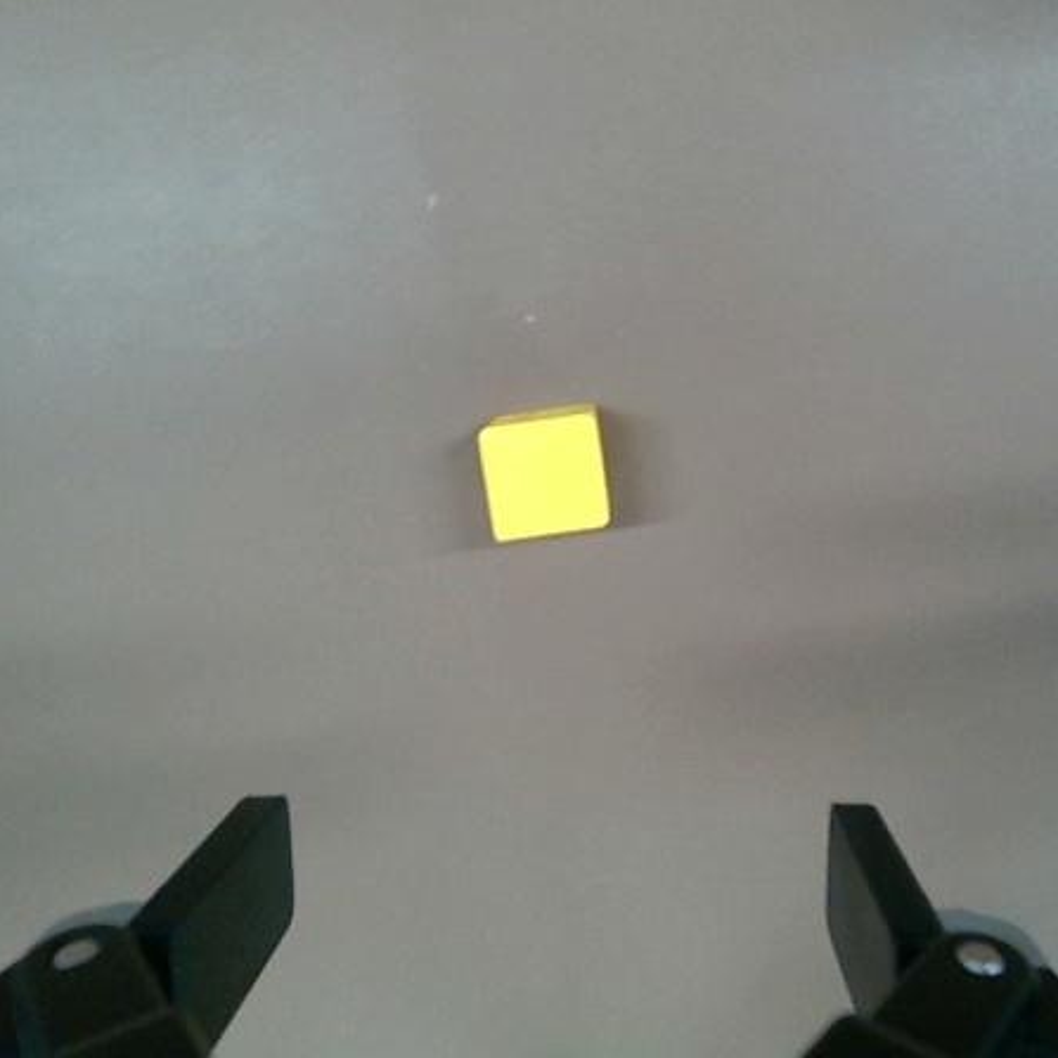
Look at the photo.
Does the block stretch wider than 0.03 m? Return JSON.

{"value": true}

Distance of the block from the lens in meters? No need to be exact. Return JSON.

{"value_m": 0.39}

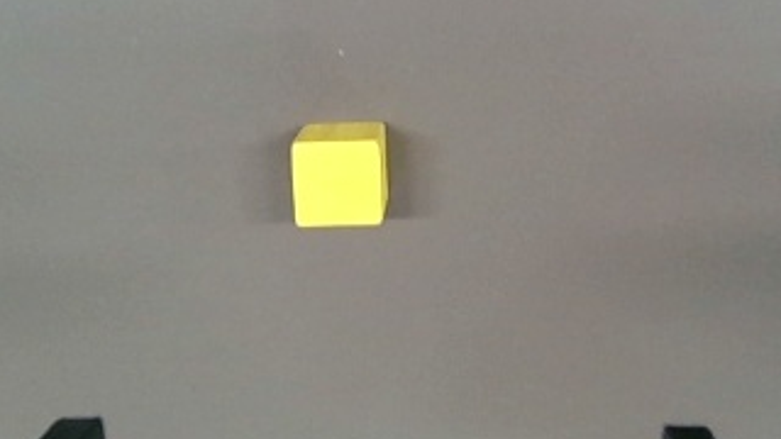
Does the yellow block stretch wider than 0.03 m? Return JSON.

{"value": true}

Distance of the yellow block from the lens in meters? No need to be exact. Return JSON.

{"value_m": 0.53}

